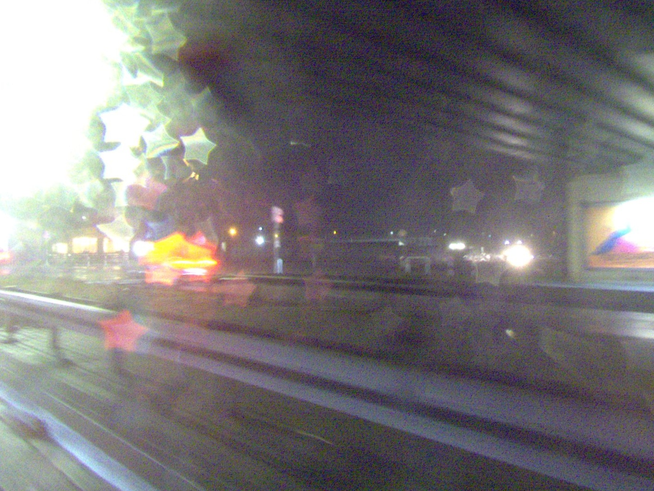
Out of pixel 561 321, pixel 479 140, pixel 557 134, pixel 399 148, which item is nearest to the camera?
pixel 561 321

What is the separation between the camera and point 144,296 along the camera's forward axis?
14240 millimetres

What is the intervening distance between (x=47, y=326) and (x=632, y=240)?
67.5ft

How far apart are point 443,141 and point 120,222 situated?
4438 cm

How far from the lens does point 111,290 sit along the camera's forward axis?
1683cm

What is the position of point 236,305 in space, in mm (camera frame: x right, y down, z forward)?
(-2233, 1431, 11476)

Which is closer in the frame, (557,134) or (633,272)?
(557,134)

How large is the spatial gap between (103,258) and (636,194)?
45689 mm

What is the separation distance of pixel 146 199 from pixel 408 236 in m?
31.5

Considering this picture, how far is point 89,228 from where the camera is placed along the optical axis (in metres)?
52.0

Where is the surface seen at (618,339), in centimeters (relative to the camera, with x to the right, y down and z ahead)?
(1215, 382, 1919)

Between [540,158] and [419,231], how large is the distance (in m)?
12.6

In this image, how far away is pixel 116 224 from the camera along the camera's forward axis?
50858 millimetres

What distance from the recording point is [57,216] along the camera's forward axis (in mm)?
53800

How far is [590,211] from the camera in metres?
20.0

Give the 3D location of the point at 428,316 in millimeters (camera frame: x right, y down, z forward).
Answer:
(2366, 1615, 10758)

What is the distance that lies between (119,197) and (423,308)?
4586 centimetres

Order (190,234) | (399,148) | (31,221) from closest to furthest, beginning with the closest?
(399,148), (190,234), (31,221)

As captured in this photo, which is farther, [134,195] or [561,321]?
[134,195]

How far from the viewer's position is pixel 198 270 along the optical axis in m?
17.7

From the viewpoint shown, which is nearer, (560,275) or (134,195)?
(560,275)

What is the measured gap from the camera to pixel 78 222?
52960 millimetres

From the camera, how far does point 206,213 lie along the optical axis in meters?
55.3
